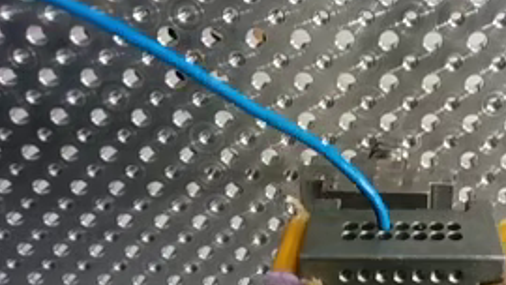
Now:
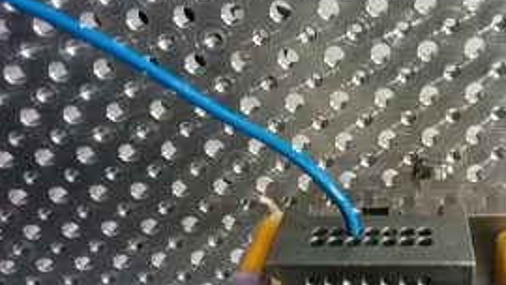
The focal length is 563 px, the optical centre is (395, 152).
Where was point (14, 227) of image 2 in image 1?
out of view
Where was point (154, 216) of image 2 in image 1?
[122, 179]
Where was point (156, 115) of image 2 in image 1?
[128, 83]
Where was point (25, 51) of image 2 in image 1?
[4, 13]
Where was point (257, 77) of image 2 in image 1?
[226, 54]
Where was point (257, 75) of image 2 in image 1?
[226, 52]
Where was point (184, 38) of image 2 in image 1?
[158, 11]
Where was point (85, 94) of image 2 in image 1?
[61, 58]
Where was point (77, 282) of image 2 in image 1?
[45, 237]
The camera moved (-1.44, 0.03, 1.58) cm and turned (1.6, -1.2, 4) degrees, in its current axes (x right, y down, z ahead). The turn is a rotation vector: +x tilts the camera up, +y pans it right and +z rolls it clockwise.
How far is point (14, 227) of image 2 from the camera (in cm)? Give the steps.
Match in image 1: out of view, so can't triangulate
Depth ≈ 28.2 cm
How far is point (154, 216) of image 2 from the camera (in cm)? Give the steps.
Match in image 1: (122, 179)
Lens distortion: small
Without the rotation = (122, 179) rotated by (-1.6, 1.2, -4) degrees = (139, 213)
Shift in x = 139 - 154 = -15 px
Pixels from centre = 139 - 395 = -256 px
Depth = (focal length · move right - pixels from centre · move ahead) / shift = (563 · (-1.44) - (-256) · 1.58) / (-15) = (-810.72 - (-404.48)) / (-15) = -406.24 / (-15) = 27.1 cm
